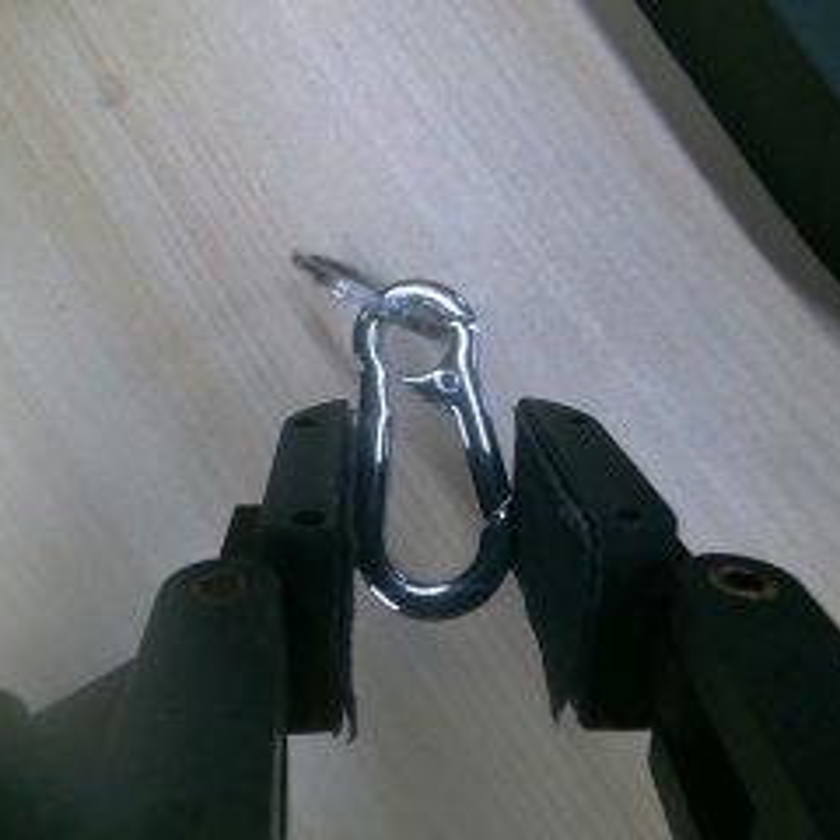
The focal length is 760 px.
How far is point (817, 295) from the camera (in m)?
0.130
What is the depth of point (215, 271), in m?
0.140
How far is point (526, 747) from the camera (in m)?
0.134
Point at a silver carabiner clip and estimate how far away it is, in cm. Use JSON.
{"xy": [414, 306], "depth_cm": 11.2}
